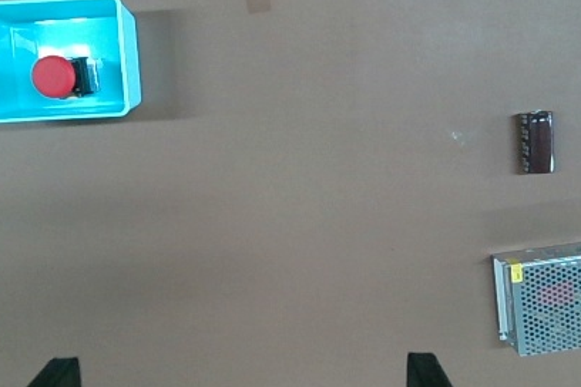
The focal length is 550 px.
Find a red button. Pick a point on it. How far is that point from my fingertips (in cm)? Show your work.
Where the fingertips would meet: at (247, 368), depth ≈ 16.4 cm
Red button: at (51, 74), depth ≈ 49.3 cm
Ahead = object depth − fingertip depth = 49.3 − 16.4 = 32.9 cm
Right of the fingertips ≈ -19.6 cm
Down from the fingertips ≈ -13.9 cm
Distance = √(ahead² + right² + down²) = √(32.9² + (-19.6)² + (-13.9)²) = 40.7 cm
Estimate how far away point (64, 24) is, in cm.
56.2
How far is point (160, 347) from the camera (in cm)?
60.6
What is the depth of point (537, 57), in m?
0.559
